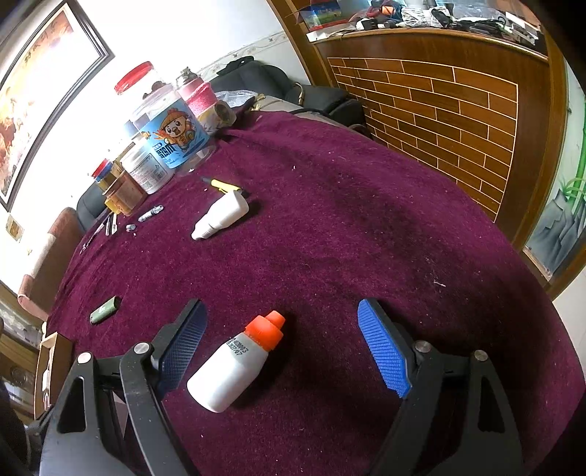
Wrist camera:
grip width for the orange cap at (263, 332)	19 mm
